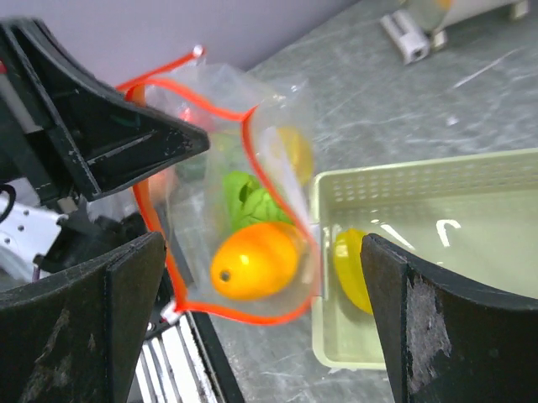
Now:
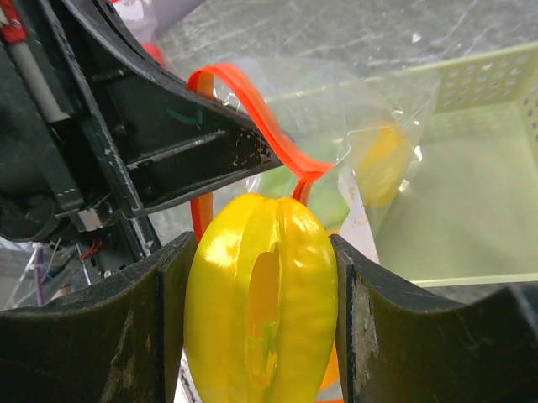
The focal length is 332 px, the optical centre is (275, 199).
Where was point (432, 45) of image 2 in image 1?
[468, 129]
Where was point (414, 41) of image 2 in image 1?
[449, 124]
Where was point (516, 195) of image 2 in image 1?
out of view
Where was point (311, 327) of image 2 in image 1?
out of view
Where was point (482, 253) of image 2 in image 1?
hidden
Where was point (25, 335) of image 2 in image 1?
on the gripper
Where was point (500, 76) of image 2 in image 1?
[537, 169]
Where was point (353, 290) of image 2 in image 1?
on the gripper
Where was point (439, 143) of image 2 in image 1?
[476, 222]
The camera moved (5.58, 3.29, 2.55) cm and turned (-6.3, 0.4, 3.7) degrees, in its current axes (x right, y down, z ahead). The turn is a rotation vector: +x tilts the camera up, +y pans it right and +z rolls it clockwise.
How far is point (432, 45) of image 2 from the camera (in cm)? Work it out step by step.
In image 1: (468, 129)
Lens distortion: small
With the camera's turn undone = (468, 129) rotated by (6.3, -0.4, -3.7) degrees = (465, 77)
Disparity in x = 465 - 432 = 33 px
Pixels from centre = 465 - 275 = 190 px
Depth = (focal length * move right - pixels from centre * move ahead) / disparity = (332 * 5.58 - 190 * 2.55) / 33 = (1852.56 - 484.5) / 33 = 1368.06 / 33 = 41.5 cm
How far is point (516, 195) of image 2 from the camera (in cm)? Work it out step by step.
In image 1: out of view, so can't triangulate
Depth: about 33.6 cm
